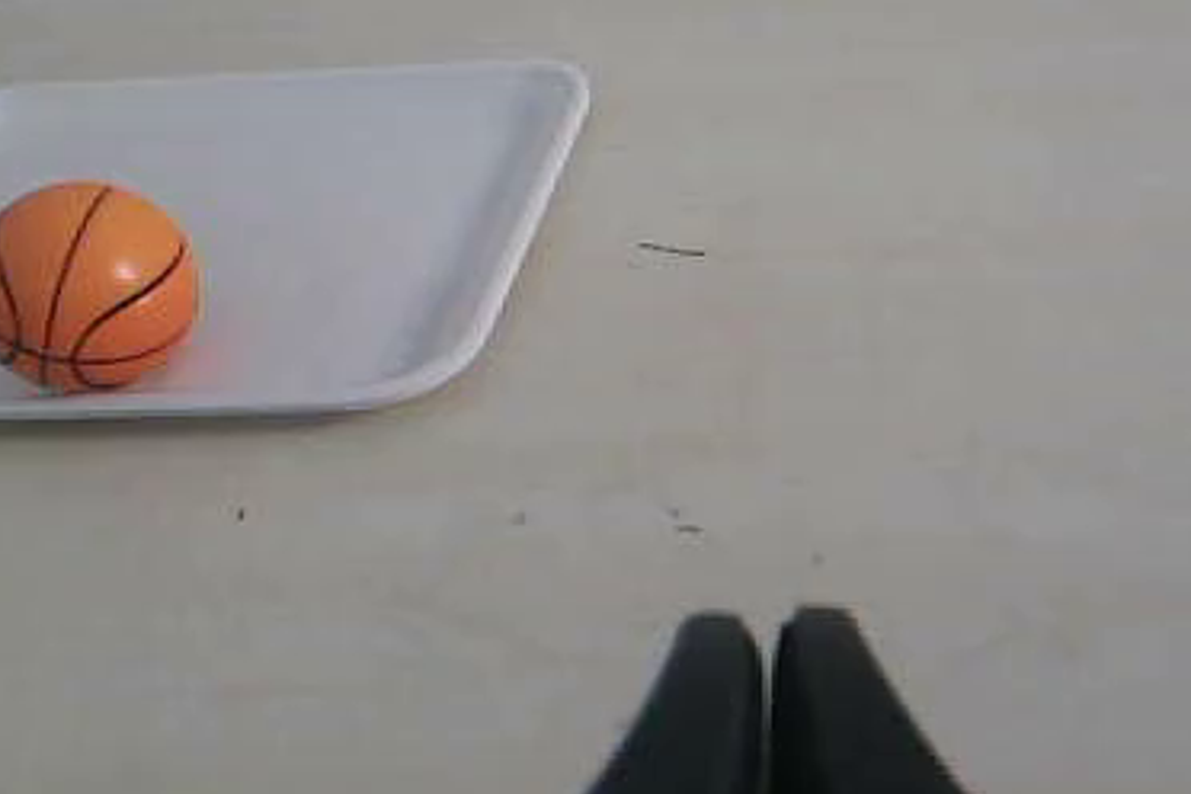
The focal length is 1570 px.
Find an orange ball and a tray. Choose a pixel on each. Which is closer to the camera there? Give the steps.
Orange ball: pixel (81, 283), depth ≈ 42.3 cm
Tray: pixel (401, 180), depth ≈ 53.7 cm
Compare the depths: 42.3 < 53.7
Closer to the camera: orange ball
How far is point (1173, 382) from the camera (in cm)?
40.0
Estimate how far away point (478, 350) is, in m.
0.449
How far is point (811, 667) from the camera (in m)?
0.106
